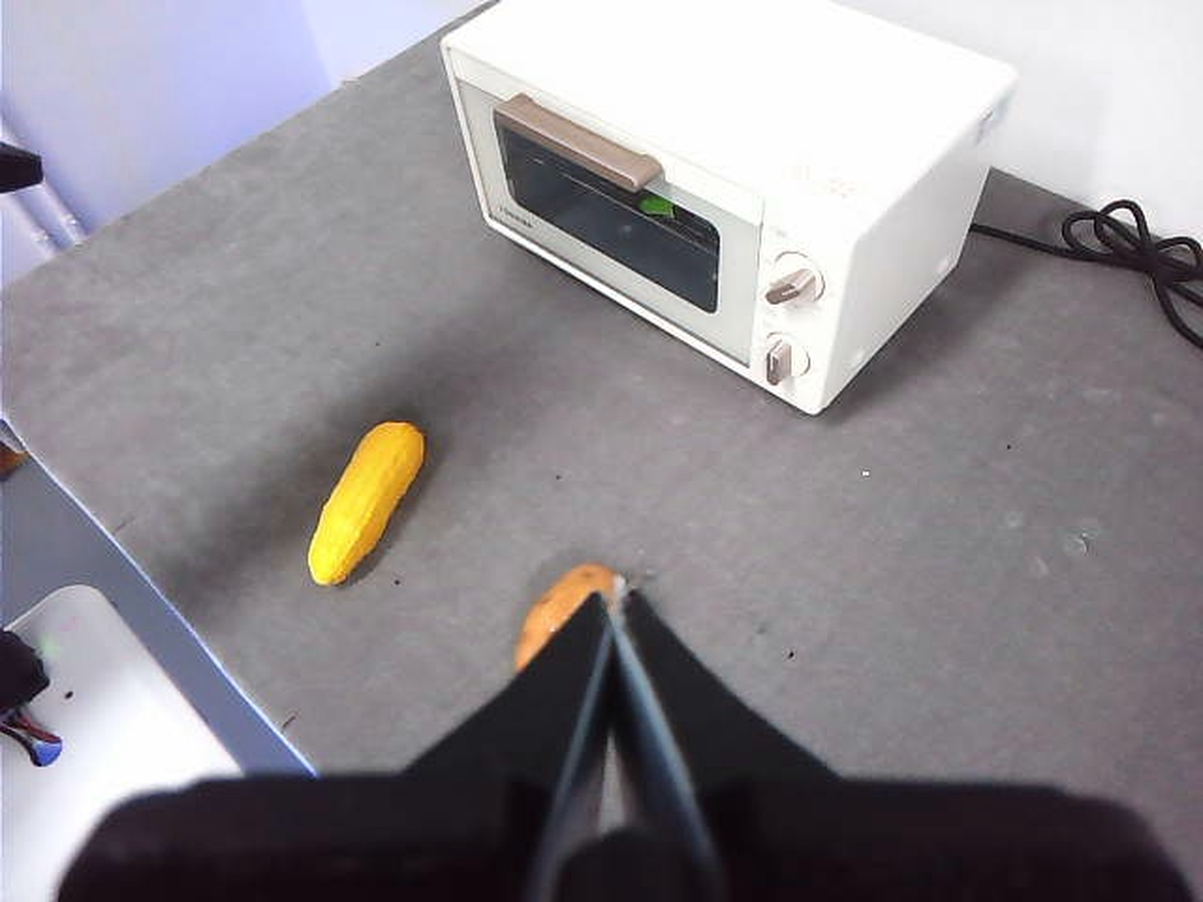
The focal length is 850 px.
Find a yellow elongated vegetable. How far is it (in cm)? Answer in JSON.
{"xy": [386, 461], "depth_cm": 61.7}
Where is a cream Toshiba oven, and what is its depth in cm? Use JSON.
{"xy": [758, 170], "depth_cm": 52.5}
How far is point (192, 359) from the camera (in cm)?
73.4
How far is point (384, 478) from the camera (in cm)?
61.1
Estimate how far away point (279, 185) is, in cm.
86.3
